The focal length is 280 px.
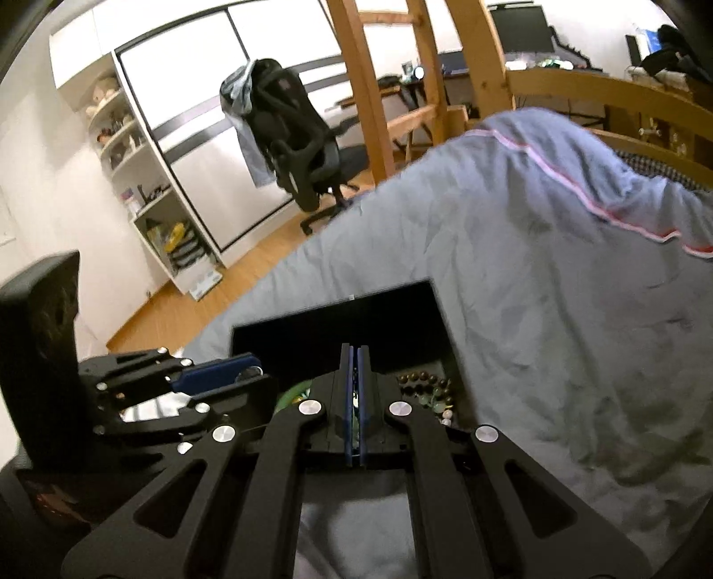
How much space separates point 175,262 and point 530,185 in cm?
220.0

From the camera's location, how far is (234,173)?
1.70 m

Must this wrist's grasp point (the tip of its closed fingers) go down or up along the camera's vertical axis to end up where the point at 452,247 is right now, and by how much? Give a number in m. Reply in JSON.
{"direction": "up", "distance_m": 0.080}

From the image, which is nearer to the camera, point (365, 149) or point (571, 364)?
point (571, 364)

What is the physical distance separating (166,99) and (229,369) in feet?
6.70

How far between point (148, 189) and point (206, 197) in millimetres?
529

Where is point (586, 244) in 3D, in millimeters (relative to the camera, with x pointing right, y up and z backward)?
(262, 50, -231)

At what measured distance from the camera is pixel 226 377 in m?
0.15

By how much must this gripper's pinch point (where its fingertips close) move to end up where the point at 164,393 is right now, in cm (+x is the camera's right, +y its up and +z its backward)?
(-12.2, -3.0, -0.5)

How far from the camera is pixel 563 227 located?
0.804 ft

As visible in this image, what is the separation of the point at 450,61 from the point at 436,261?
67.10 inches

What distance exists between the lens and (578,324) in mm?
179

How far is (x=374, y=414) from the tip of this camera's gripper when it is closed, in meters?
0.05

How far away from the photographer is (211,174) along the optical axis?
62.69 inches

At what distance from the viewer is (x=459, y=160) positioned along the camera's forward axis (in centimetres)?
32.0

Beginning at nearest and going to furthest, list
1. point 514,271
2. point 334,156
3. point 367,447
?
point 367,447
point 514,271
point 334,156

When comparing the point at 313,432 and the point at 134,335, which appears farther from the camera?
the point at 134,335

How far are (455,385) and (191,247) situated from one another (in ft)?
7.00

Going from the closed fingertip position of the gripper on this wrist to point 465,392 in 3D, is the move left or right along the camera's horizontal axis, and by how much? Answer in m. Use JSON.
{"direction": "right", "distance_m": 0.067}

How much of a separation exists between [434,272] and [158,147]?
192.8 centimetres

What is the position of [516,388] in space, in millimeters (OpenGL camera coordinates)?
(127, -79, -183)

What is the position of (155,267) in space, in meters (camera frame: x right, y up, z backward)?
(-1.702, 0.177, -1.876)

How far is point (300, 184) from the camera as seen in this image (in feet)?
4.20

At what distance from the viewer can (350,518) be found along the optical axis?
5.97 inches

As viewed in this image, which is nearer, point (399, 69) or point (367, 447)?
point (367, 447)

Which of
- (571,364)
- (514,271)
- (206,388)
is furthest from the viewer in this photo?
(514,271)

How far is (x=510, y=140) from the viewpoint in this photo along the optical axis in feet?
1.00
